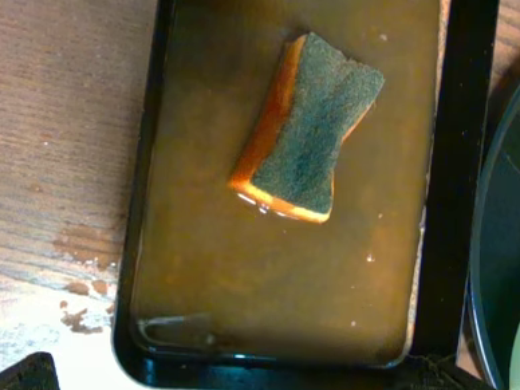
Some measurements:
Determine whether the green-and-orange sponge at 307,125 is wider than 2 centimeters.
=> yes
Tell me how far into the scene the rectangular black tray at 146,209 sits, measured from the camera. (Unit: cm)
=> 23.8
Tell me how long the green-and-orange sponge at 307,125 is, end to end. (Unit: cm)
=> 9.2
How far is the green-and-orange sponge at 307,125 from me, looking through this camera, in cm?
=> 22.8
